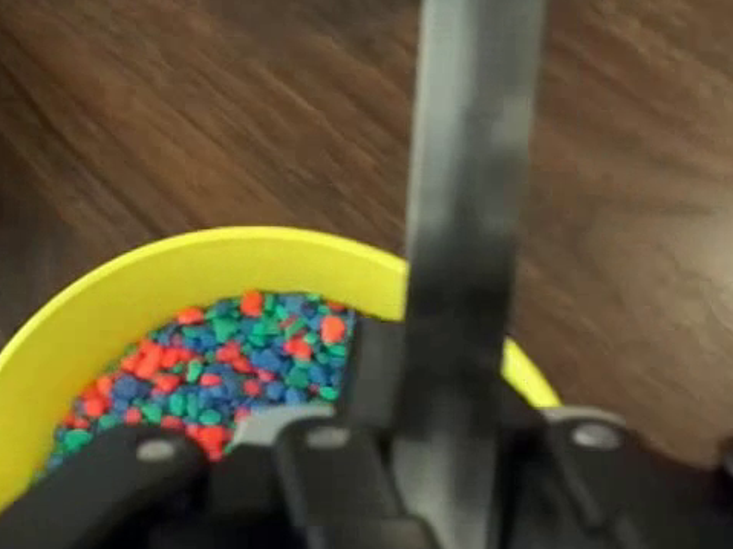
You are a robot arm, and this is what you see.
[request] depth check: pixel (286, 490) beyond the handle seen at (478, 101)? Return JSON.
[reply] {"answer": false}
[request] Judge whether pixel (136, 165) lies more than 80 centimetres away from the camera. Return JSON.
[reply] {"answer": false}
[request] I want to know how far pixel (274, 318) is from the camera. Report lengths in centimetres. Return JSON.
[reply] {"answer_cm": 32.1}
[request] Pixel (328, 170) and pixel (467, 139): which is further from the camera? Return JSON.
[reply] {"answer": "pixel (328, 170)"}
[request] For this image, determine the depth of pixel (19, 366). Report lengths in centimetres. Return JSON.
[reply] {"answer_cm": 30.4}
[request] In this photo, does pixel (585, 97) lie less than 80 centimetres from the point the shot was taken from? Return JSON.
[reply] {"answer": true}
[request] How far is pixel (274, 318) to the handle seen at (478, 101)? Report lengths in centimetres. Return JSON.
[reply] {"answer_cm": 18.8}
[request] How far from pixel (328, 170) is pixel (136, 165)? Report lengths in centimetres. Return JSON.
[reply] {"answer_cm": 6.5}
